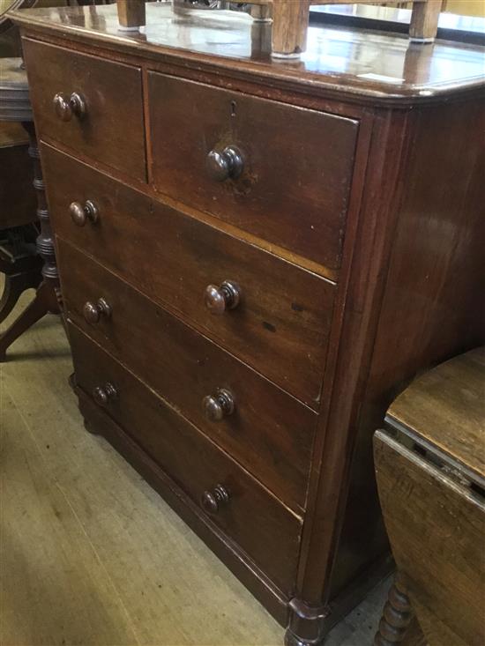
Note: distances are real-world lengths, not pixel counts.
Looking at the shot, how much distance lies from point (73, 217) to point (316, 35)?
55 centimetres

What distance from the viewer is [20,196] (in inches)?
67.1

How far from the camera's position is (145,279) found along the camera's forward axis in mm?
1054

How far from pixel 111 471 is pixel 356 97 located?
120cm

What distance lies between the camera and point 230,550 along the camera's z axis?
1.16 meters

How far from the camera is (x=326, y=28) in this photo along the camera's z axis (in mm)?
1032

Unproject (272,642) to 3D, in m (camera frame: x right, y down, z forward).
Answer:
(0.06, 0.63, 1.14)

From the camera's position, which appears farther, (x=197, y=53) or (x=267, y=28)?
(x=267, y=28)

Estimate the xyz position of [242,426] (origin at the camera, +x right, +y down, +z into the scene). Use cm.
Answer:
(0, 17, 97)

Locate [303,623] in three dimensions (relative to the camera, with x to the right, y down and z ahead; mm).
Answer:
(110, 540, 1040)

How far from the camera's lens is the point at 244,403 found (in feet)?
3.09

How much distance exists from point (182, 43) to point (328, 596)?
0.94 meters

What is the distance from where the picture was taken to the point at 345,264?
0.68m

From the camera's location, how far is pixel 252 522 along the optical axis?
1062mm

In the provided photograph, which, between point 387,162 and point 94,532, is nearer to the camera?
point 387,162

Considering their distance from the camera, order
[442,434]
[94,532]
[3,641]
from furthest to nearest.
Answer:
[94,532] → [3,641] → [442,434]

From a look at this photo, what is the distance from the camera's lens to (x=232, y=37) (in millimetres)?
895

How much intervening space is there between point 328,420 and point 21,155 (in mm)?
1298

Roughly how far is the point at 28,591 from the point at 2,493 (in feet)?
0.97

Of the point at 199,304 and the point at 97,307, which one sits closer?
the point at 199,304

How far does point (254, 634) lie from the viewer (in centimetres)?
116

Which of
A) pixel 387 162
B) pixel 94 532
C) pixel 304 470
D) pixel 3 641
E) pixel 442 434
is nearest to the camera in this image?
pixel 387 162

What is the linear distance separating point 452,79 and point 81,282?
35.6 inches
